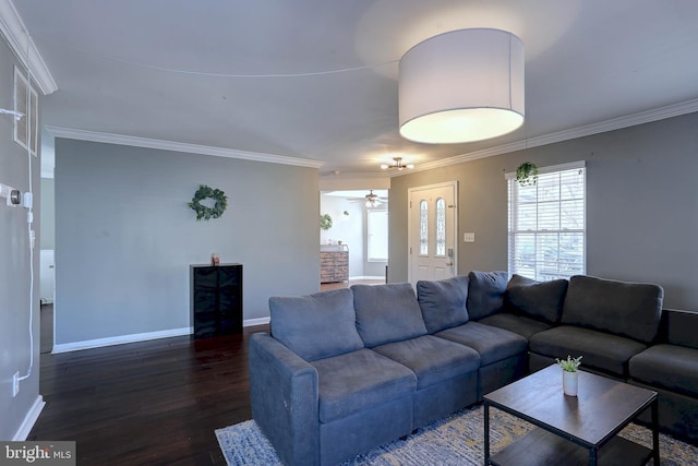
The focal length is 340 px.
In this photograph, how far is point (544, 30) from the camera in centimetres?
202

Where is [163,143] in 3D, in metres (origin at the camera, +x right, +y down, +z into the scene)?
(-2.44, -1.17, 4.47)

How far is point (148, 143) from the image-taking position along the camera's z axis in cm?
440

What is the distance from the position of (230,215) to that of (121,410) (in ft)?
9.33

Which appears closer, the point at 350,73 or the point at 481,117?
the point at 481,117

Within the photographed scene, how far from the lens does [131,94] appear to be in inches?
117

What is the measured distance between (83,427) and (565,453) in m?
3.09

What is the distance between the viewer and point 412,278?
6234 millimetres

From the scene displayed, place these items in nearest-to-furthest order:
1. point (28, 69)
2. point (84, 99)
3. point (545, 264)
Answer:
point (28, 69)
point (84, 99)
point (545, 264)

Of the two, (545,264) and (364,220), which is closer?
(545,264)

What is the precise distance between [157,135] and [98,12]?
255 cm

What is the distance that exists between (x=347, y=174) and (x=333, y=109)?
3.67m

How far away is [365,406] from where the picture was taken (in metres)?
2.00

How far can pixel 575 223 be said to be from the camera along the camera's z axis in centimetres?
407

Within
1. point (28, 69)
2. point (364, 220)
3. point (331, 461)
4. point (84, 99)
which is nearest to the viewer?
point (331, 461)

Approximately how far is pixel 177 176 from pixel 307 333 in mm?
3345

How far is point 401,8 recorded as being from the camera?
5.97 ft

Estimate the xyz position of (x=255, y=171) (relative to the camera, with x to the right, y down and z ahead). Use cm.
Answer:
(-141, -93, 518)

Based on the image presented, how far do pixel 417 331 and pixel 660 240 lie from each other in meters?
2.66

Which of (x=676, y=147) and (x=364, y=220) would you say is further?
(x=364, y=220)

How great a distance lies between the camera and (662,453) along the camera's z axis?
209 centimetres

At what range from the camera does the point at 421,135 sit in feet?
7.52

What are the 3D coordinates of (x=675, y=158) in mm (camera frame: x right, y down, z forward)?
(3172, -720, 3316)
